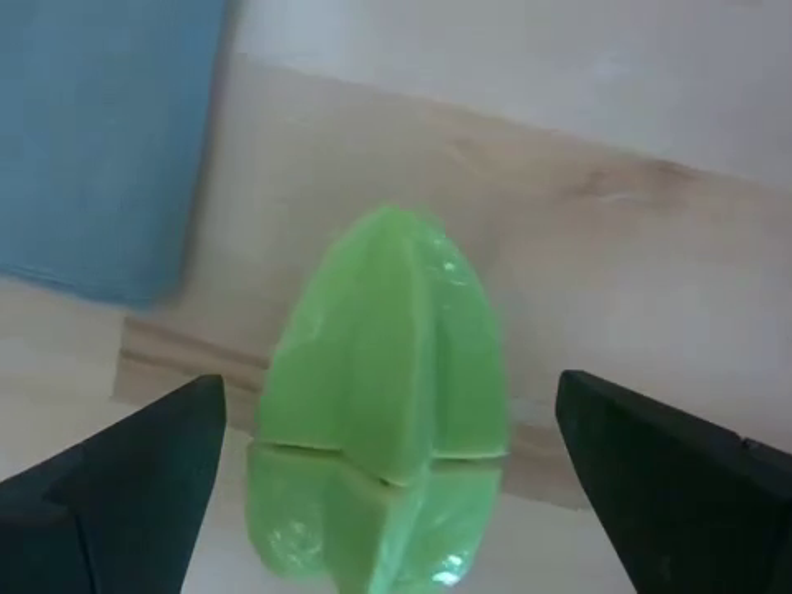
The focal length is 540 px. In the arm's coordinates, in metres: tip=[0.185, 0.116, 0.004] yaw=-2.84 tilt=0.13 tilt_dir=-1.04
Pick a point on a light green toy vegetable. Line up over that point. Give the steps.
Light green toy vegetable: pixel (378, 447)
Where the gripper would land: (394, 390)
Offset right in the image ≈ -0.003 m
Offset up in the image ≈ -0.004 m
Image right, in the arm's axes = (cos(yaw), sin(yaw)) = (cos(-2.84), sin(-2.84)) = (-0.955, -0.297)
Image up, in the arm's axes = (-sin(yaw), cos(yaw)) = (0.297, -0.955)
Move = offset right × image right + offset up × image up = -0.003 × (-0.955, -0.297) + (-0.004) × (0.297, -0.955) = (0.002, 0.005) m
Goal = tip + move = (0.185, 0.116) + (0.002, 0.005) = (0.187, 0.121) m
Length of the move = √(0.002² + 0.005²) = 0.005 m
Lined up before moving (within 0.02 m)? 0.005 < 0.02, so yes
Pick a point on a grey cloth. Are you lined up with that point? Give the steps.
Grey cloth: pixel (12, 109)
Where the gripper would land: (394, 390)
Offset right in the image ≈ -0.077 m
Offset up in the image ≈ 0.055 m
Image right, in the arm's axes = (cos(yaw), sin(yaw)) = (cos(-2.84), sin(-2.84)) = (-0.955, -0.297)
Image up, in the arm's axes = (-sin(yaw), cos(yaw)) = (0.297, -0.955)
Move = offset right × image right + offset up × image up = -0.077 × (-0.955, -0.297) + 0.055 × (0.297, -0.955) = (0.090, -0.030) m
Goal = tip + move = (0.185, 0.116) + (0.090, -0.030) = (0.275, 0.086) m
Length of the move = √(0.090² + (-0.030)²) = 0.095 m
Lined up (within 0.02 m)? 0.095 ≥ 0.02, so no
